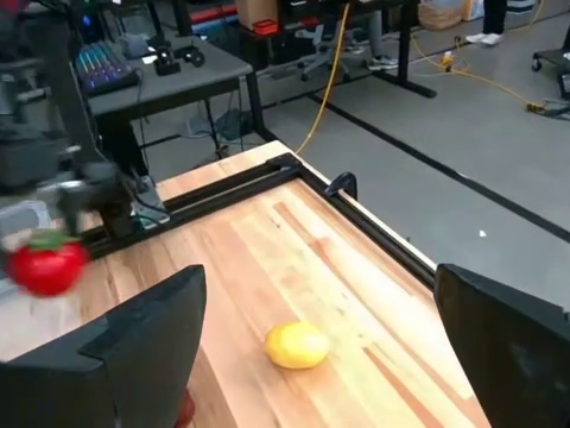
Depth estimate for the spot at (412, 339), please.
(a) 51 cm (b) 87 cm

a

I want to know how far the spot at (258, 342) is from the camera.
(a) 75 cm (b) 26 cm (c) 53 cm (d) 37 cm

c

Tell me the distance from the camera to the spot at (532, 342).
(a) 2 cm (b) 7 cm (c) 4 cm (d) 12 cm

b

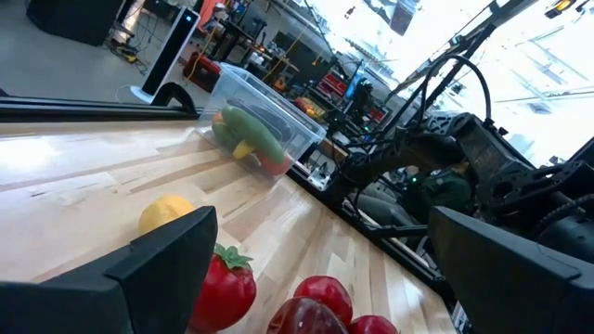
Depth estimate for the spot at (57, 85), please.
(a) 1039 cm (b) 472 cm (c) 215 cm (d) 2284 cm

c

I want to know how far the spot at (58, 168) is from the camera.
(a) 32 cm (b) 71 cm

a

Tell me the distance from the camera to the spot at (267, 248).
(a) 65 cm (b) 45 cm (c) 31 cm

b

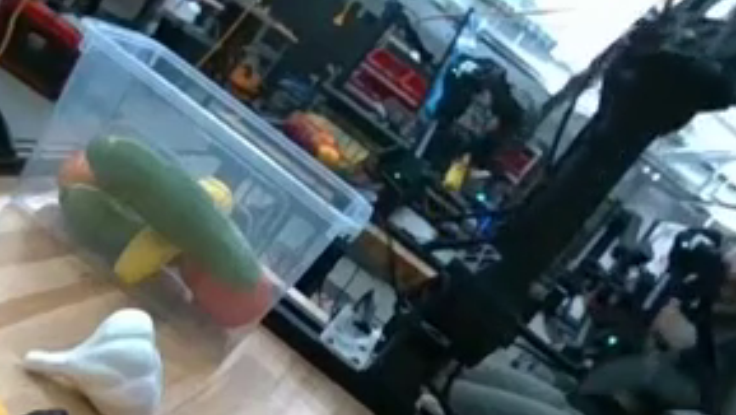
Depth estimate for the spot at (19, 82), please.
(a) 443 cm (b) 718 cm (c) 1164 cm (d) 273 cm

a

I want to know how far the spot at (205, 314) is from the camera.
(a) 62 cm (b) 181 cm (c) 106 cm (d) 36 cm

a

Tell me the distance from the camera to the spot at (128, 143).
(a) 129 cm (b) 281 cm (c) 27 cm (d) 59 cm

d

